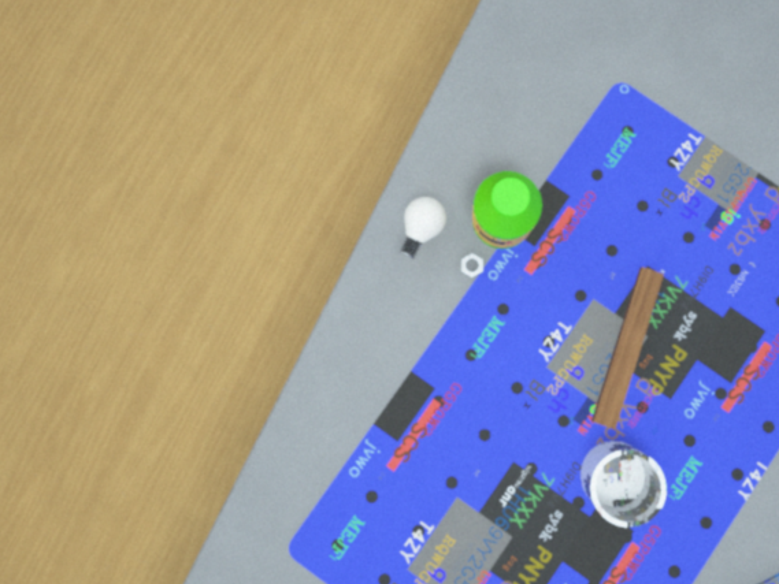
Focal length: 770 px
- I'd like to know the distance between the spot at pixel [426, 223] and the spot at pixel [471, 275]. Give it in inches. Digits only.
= 2.6
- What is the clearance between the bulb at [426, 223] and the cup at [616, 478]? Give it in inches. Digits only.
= 9.4
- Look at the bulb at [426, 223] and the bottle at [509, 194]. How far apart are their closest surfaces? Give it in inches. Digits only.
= 1.0
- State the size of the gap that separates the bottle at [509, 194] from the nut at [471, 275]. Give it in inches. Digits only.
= 0.6
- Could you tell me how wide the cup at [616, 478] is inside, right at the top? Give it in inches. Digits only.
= 2.2
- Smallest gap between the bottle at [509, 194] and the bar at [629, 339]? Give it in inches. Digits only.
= 4.3
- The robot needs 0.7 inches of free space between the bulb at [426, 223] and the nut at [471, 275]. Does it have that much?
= Yes
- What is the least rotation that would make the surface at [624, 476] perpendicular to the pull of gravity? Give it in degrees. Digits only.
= 0
